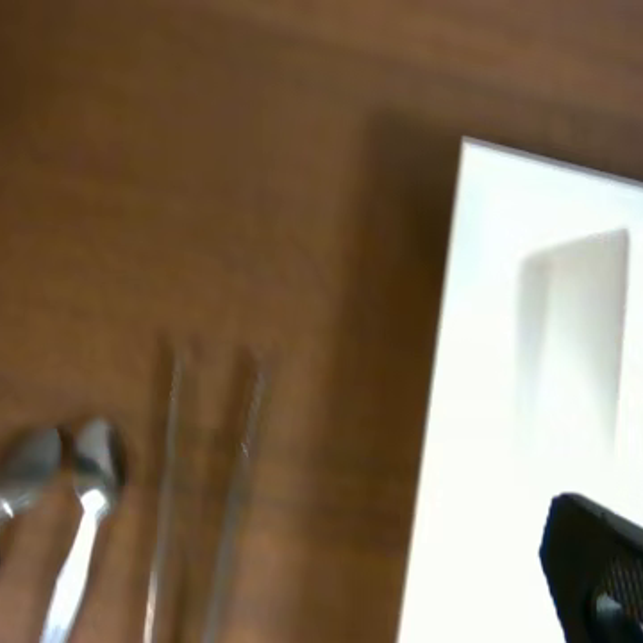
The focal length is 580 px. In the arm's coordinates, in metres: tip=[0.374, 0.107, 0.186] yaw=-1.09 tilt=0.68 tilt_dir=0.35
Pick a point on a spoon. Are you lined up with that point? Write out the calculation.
Spoon: at (99, 456)
Going straight down, the gripper lands at: (226, 474)
Error right in the picture ≈ -0.061 m
Error up in the picture ≈ 0.008 m
Picture right, in the arm's axes = (cos(yaw), sin(yaw)) = (cos(-1.09), sin(-1.09)) = (0.462, -0.887)
Picture up, in the arm's axes = (-sin(yaw), cos(yaw)) = (0.887, 0.462)
Move = error right × picture right + error up × picture up = -0.061 × (0.462, -0.887) + 0.008 × (0.887, 0.462) = (-0.021, 0.058) m
New position = tip + move = (0.374, 0.107) + (-0.021, 0.058) = (0.353, 0.165) m
Distance to move = √((-0.021)² + 0.058²) = 0.062 m
Lined up (within 0.02 m)? 0.062 ≥ 0.02, so no
